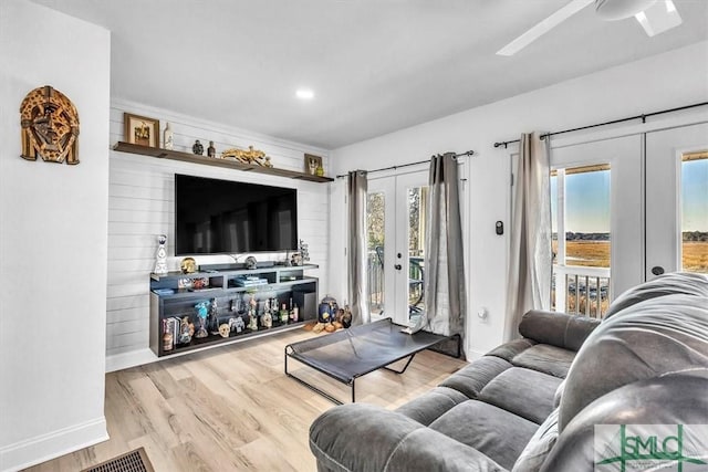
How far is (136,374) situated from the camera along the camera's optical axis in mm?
2994

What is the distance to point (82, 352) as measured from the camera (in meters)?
1.97

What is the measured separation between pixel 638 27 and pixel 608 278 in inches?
68.6

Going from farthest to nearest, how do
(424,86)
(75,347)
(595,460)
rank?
(424,86)
(75,347)
(595,460)

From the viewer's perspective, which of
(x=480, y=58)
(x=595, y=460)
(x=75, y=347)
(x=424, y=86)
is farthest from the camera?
(x=424, y=86)

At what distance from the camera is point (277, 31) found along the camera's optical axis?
2.10 m

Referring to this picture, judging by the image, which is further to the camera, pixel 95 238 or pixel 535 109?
pixel 535 109

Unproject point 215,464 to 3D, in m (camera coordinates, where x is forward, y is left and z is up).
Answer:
(1.83, 0.78, -1.28)

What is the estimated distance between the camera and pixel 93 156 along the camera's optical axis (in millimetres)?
2016

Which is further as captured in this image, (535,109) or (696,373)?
(535,109)

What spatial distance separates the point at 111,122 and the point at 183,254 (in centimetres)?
141

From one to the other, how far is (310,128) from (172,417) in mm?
3184

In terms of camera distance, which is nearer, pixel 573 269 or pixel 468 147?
pixel 573 269

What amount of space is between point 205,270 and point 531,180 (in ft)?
11.1

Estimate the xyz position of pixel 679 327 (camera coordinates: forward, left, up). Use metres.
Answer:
(0.68, -0.68, -0.19)

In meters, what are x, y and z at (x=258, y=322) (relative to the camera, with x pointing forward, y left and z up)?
(4.04, 1.18, -1.06)

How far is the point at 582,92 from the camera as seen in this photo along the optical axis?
2689mm

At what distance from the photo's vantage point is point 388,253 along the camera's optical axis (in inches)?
168

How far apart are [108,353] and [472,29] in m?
4.00

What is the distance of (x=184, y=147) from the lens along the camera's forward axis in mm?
3613

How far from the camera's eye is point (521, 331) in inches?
93.7

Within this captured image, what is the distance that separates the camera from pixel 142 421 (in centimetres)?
223

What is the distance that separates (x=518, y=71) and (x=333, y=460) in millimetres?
2891
